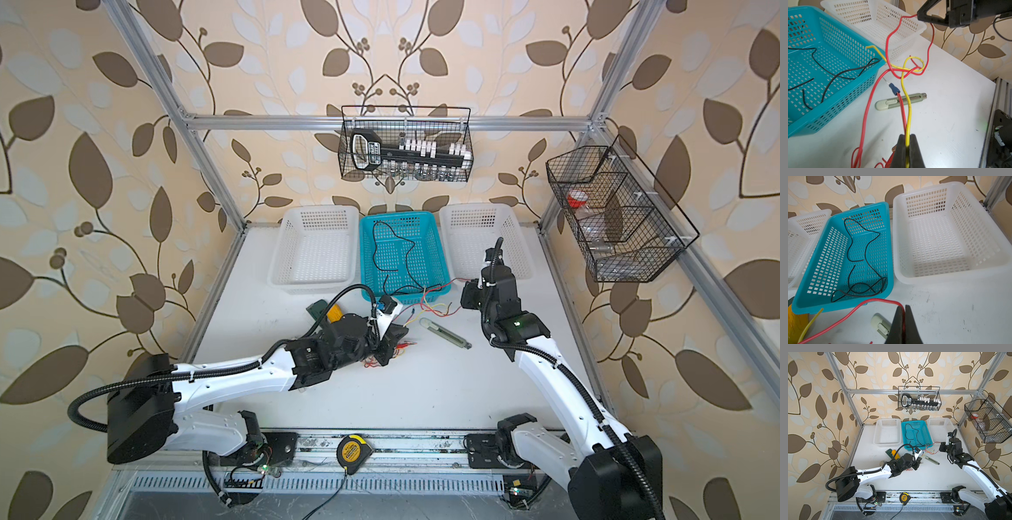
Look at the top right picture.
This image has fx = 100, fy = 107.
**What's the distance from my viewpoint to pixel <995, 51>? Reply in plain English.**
Pixel <995, 51> has a depth from the camera of 42.2 cm.

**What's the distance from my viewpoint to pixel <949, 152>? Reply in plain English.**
Pixel <949, 152> has a depth from the camera of 24.6 cm.

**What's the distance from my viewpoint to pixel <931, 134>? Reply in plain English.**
Pixel <931, 134> has a depth from the camera of 26.7 cm.

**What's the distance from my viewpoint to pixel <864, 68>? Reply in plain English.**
Pixel <864, 68> has a depth from the camera of 31.3 cm.

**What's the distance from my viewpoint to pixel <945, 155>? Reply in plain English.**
Pixel <945, 155> has a depth from the camera of 24.2 cm.

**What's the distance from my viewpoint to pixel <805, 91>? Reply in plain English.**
Pixel <805, 91> has a depth from the camera of 29.3 cm.

